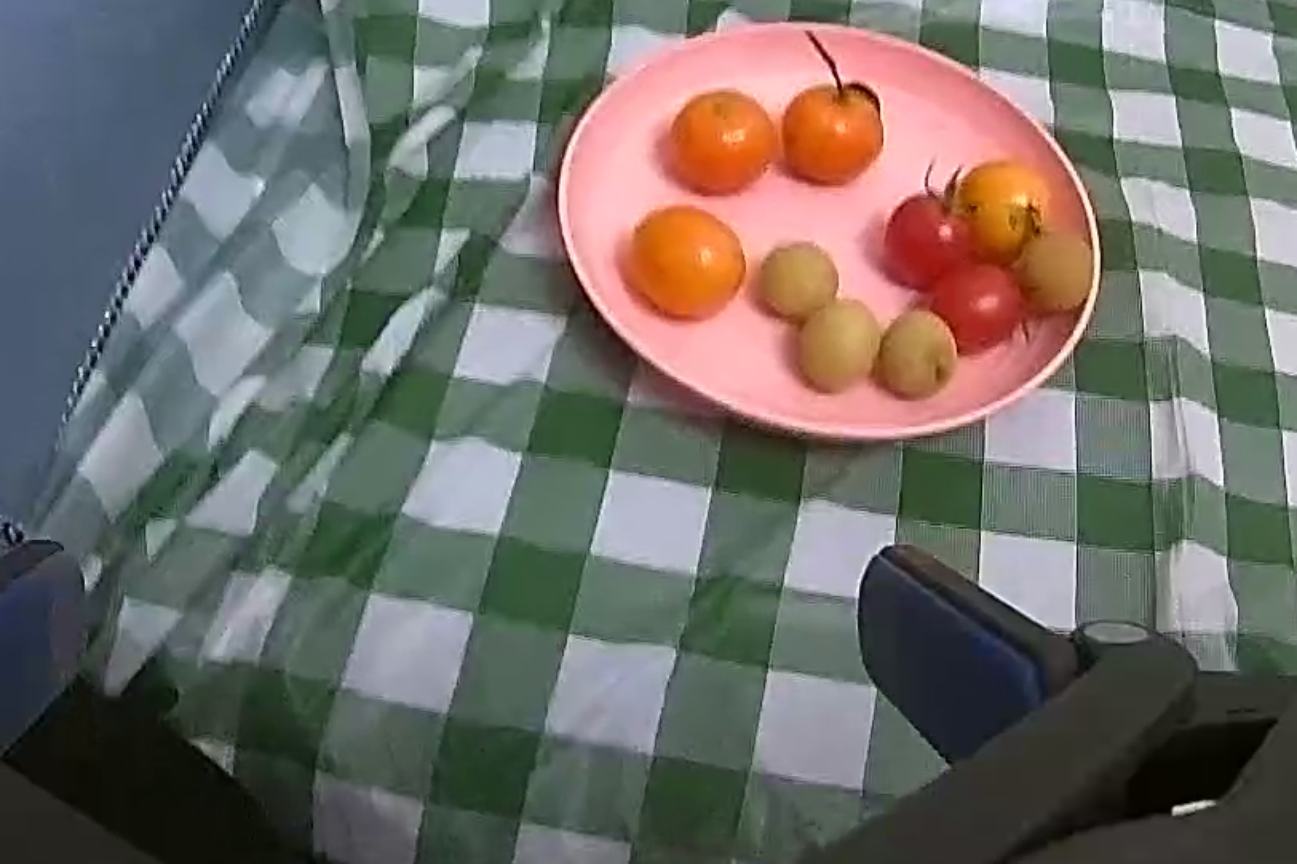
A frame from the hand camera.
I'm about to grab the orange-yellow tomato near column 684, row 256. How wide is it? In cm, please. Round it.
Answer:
4 cm or so.
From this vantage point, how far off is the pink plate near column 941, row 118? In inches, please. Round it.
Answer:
Estimated at 18 in.
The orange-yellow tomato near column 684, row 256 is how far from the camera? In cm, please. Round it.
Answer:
Close to 39 cm.
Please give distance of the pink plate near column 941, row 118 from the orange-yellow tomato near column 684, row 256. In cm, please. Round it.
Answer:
roughly 14 cm
